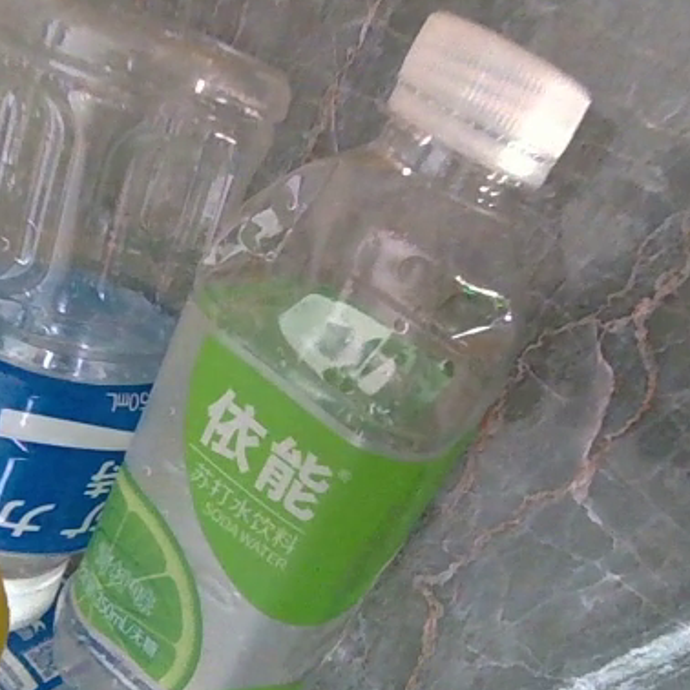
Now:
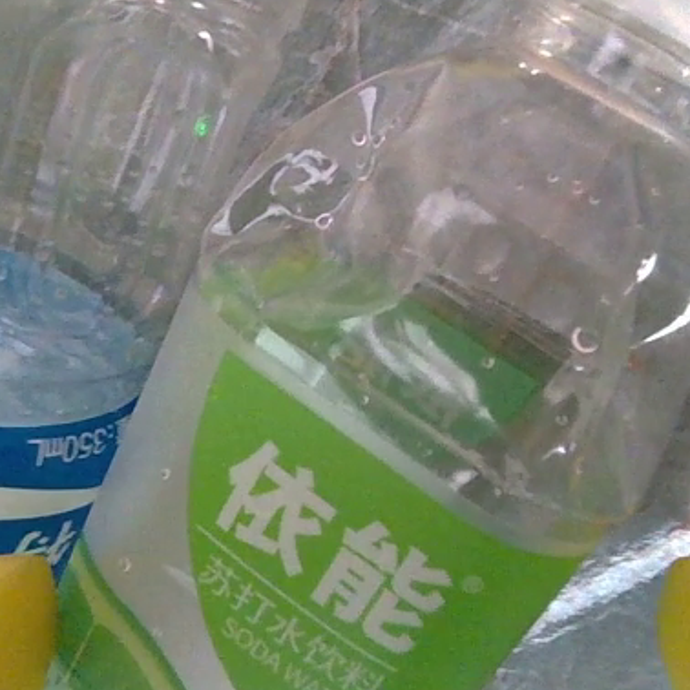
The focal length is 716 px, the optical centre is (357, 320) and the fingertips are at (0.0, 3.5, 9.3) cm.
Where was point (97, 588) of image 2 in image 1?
[130, 487]
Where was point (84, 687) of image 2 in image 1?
[121, 554]
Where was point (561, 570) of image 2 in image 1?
[401, 470]
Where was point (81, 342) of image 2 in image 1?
[140, 330]
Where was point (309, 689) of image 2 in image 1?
[254, 546]
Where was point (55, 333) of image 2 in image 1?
[124, 323]
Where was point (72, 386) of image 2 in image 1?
[135, 359]
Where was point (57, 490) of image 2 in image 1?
[124, 429]
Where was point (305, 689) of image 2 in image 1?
[252, 546]
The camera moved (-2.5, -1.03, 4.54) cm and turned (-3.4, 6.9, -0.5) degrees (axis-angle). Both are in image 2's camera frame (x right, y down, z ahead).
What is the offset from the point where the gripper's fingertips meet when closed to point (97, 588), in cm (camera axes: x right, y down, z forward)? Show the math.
In image 1: (130, 487)
Lens distortion: small
Corrected for the turn = (130, 487) rotated by (3.4, -6.9, 0.5) degrees = (33, 447)
Disparity in y = 447 − 588 = -141 px
Pixels from centre = 447 − 320 = 127 px
Depth = (focal length × move down − pixels from centre × move ahead) / disparity = (716 × (-1.03) − 127 × 4.54) / (-141) = (-737.48 − 576.58) / (-141) = -1314.06 / (-141) = 9.3 cm
Right of the camera = (x − centre x) × depth / focal length = (97 − 357) × 9.3 / 716 = -3.4 cm
Down from the camera = (y − centre y) × depth / focal length = (588 − 320) × 9.3 / 716 = 3.5 cm
Offset = (right, down, depth) − fingertips = (-3.4, 3.5, 9.3) − (0.0, 3.5, 9.3) = (-3.4, 0.0, 0.0) cm
Would closing now pinch that exact spot? maybe
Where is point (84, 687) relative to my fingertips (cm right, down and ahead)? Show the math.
In image 1: (121, 554)
Lens distortion: small
Corrected for the turn = (121, 554) rotated by (3.4, -6.9, 0.5) degrees = (24, 515)
Disparity in y = 515 − 687 = -172 px
Pixels from centre = 515 − 320 = 195 px
Depth = (focal length × move down − pixels from centre × move ahead) / disparity = (716 × (-1.03) − 195 × 4.54) / (-172) = (-737.48 − 885.3) / (-172) = -1622.78 / (-172) = 9.4 cm
Right of the camera = (x − centre x) × depth / focal length = (84 − 357) × 9.4 / 716 = -3.6 cm
Down from the camera = (y − centre y) × depth / focal length = (687 − 320) × 9.4 / 716 = 4.8 cm
Offset = (right, down, depth) − fingertips = (-3.6, 4.8, 9.4) − (0.0, 3.5, 9.3) = (-3.6, 1.3, 0.1) cm
Would closing now pinch that exact spot? maybe
